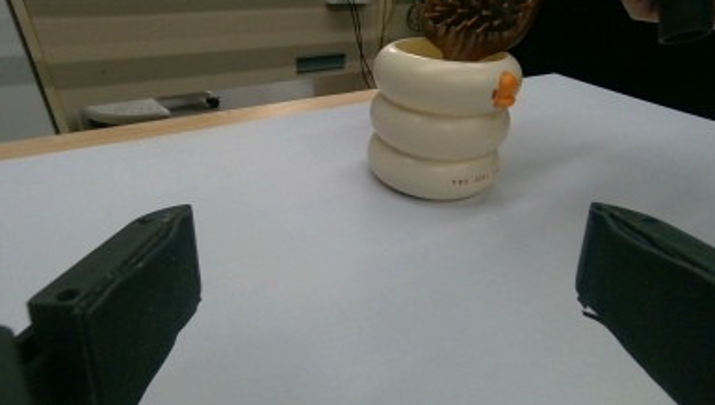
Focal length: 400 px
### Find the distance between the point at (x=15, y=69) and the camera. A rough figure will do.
I'd say 1.04 metres.

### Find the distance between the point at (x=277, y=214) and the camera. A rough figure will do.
I'd say 0.27 metres.

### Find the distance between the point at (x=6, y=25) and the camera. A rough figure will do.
I'd say 0.98 metres.

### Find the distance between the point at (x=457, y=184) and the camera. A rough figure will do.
I'd say 0.28 metres.

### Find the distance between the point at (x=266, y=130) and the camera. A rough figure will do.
I'd say 0.39 metres.

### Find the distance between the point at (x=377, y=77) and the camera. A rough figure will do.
I'd say 0.28 metres.

